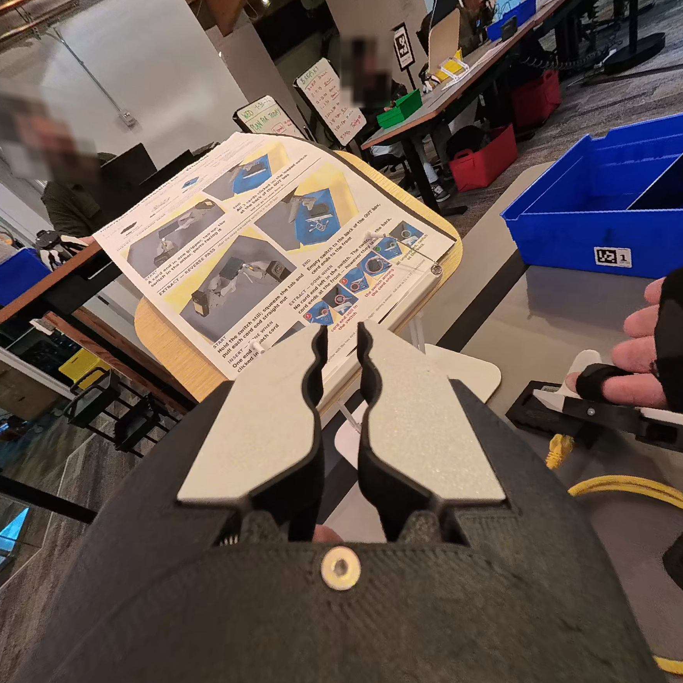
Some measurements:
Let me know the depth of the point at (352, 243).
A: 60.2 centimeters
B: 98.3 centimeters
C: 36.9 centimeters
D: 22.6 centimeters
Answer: C
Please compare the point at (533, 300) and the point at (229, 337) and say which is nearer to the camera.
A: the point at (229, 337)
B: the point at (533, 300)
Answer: A
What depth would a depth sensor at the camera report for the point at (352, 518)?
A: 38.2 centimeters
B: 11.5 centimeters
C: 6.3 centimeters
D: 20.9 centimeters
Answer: A
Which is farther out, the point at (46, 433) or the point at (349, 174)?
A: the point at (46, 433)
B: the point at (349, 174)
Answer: A
